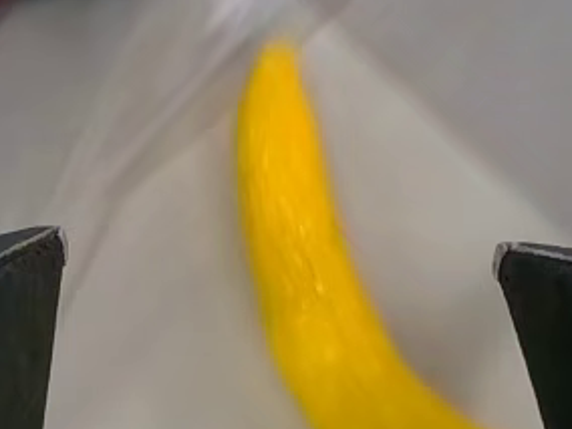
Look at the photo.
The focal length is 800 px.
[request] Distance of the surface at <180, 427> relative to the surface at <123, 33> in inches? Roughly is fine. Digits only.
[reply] 4
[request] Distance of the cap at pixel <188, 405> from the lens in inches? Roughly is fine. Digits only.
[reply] no cap in view
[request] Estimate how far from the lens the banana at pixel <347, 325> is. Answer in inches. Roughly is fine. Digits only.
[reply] 8
